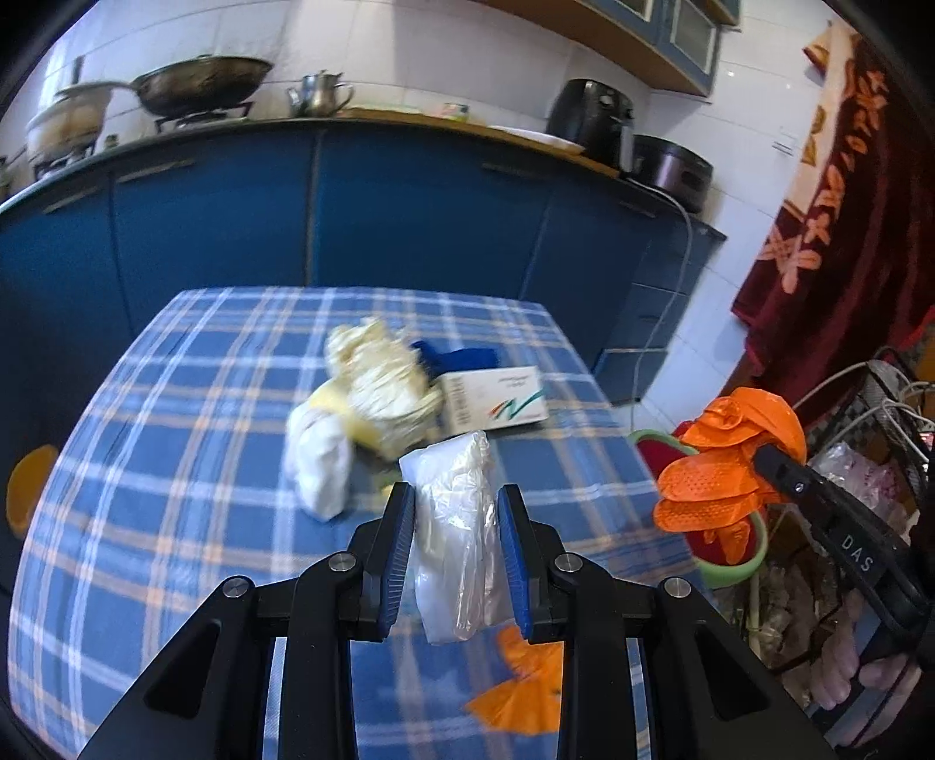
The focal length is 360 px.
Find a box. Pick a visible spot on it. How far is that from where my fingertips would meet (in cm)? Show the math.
Where the fingertips would meet: pixel (458, 493), depth: about 13.1 cm
Box: pixel (482, 399), depth: about 29.3 cm
Ahead = object depth - fingertip depth = 29.3 - 13.1 = 16.2 cm
Right of the fingertips: about 1.9 cm
Down from the fingertips: about -3.5 cm
Total distance = sqrt(ahead^2 + right^2 + down^2) = sqrt(16.2^2 + 1.9^2 + (-3.5)^2) = 16.7 cm
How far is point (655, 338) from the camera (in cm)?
116.6
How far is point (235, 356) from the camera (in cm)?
31.6
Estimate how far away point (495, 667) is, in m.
0.162
